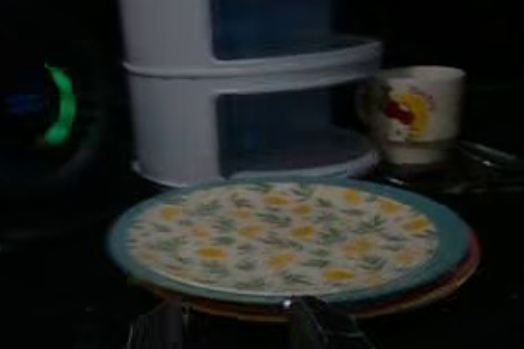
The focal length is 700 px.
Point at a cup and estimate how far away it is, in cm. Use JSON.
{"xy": [413, 110], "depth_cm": 62.5}
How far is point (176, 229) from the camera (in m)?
0.457
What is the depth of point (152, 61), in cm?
57.5
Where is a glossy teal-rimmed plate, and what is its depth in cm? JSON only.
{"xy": [263, 241], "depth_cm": 43.5}
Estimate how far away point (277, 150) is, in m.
0.655
